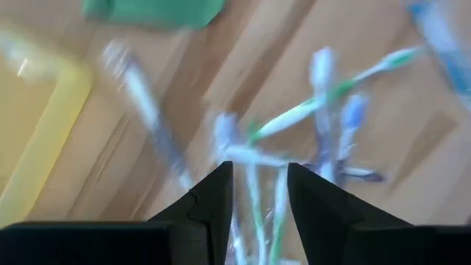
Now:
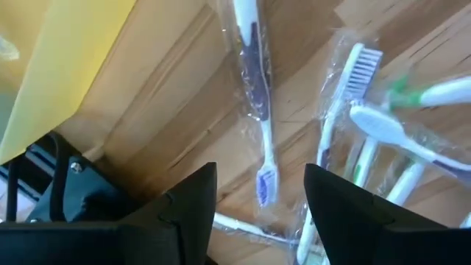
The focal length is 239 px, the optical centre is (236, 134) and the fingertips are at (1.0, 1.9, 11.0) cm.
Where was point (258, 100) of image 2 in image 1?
[174, 161]
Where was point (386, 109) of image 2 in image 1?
[249, 144]
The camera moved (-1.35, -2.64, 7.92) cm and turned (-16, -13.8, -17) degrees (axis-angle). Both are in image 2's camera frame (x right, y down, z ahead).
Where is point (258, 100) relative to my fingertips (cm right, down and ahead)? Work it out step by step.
Match in image 1: (174, 161)
Lens distortion: small, but the parallax is too slight for a reliable depth
Estimated depth ≈ 15.4 cm
Right of the camera = (x − centre x) × depth / focal length = (258 − 236) × 15.4 / 239 = 1.4 cm
Down from the camera = (y − centre y) × depth / focal length = (100 − 134) × 15.4 / 239 = -2.2 cm
From the fingertips = (right, down, depth) − fingertips = (1.4, -2.2, 15.4) − (1.0, 1.9, 11.0) = (0.4, -4.1, 4.4) cm
Between the fingers? no
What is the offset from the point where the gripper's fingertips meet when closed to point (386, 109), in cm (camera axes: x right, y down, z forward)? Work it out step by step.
Match in image 1: (249, 144)
Lens distortion: small
With the camera's turn undone = (249, 144) rotated by (16, 13.8, 17) degrees = (316, 89)
Shift in x = 316 − 386 = -70 px
Pixels from centre = 316 − 236 = 80 px
Depth = (focal length × move right − pixels from centre × move ahead) / shift = (239 × (-1.35) − 80 × 7.92) / (-70) = (-322.65 − 633.6) / (-70) = -956.25 / (-70) = 13.7 cm
Right of the camera = (x − centre x) × depth / focal length = (386 − 236) × 13.7 / 239 = 8.6 cm
Down from the camera = (y − centre y) × depth / focal length = (109 − 134) × 13.7 / 239 = -1.4 cm
From the fingertips = (right, down, depth) − fingertips = (8.6, -1.4, 13.7) − (1.0, 1.9, 11.0) = (7.6, -3.3, 2.7) cm
Between the fingers? no
